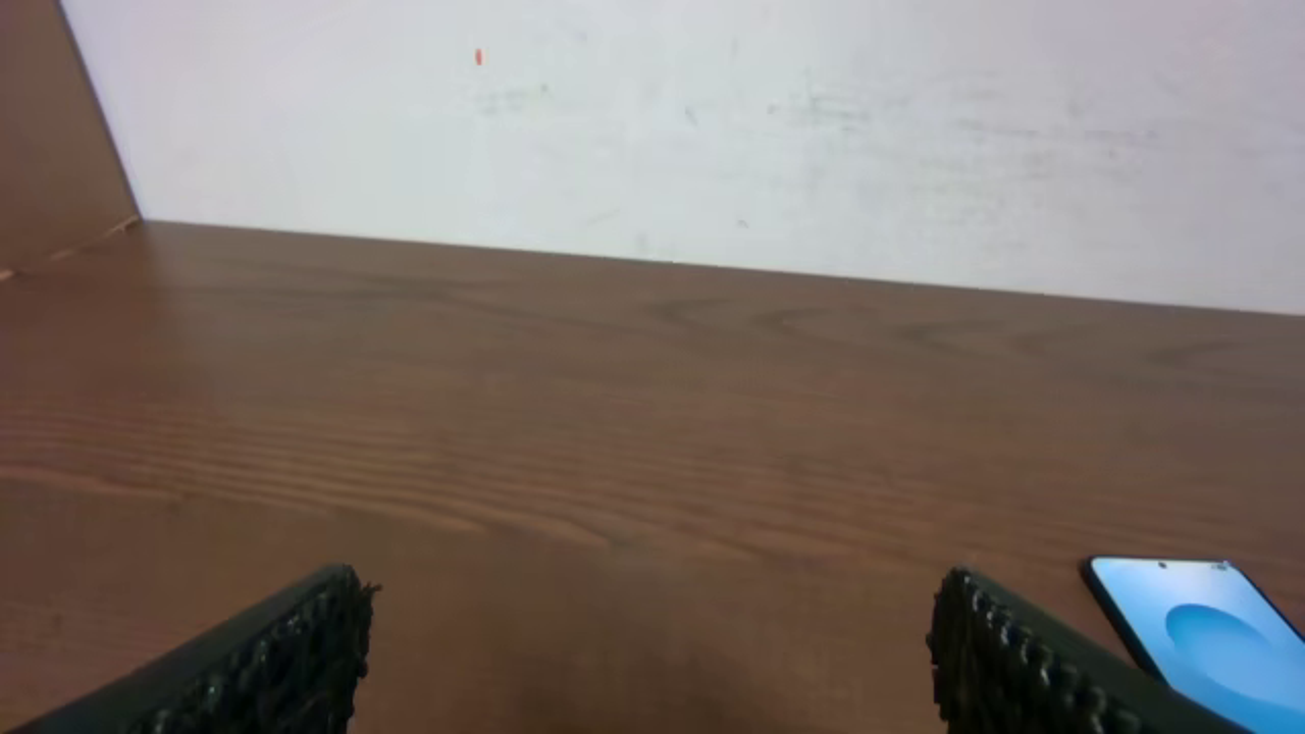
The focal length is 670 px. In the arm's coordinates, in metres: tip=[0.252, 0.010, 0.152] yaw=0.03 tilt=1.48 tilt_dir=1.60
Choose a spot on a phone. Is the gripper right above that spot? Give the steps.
Phone: pixel (1208, 633)
Where the gripper would land: below the picture
Error right in the picture: about 0.252 m
Error up in the picture: about 0.122 m
Picture right, in the arm's axes = (cos(yaw), sin(yaw)) = (cos(0.03), sin(0.03)) = (1.000, 0.030)
Picture up, in the arm's axes = (-sin(yaw), cos(yaw)) = (-0.030, 1.000)
Move = error right * picture right + error up * picture up = 0.252 * (1.000, 0.030) + 0.122 * (-0.030, 1.000) = (0.248, 0.130) m
Target = tip + move = (0.252, 0.010) + (0.248, 0.130) = (0.500, 0.140) m
Distance to move = sqrt(0.248^2 + 0.130^2) = 0.280 m
Lined up (within 0.02 m)? 0.280 >= 0.02, so no
